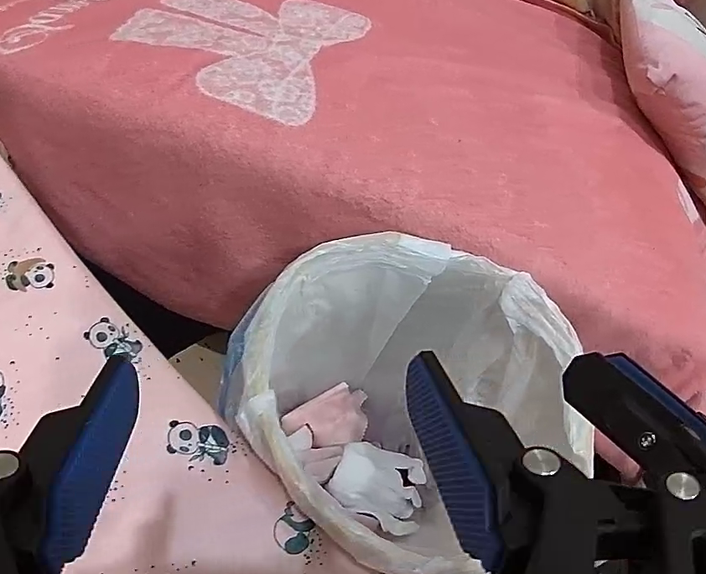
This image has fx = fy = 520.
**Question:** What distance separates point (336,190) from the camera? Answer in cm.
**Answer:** 38.4 cm.

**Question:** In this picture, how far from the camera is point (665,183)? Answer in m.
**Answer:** 0.549 m.

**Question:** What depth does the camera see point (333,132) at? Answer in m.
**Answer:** 0.406 m.

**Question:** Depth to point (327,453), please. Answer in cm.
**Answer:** 45.9 cm.

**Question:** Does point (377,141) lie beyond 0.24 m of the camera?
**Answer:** Yep.

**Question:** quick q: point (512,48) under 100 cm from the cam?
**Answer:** Yep.

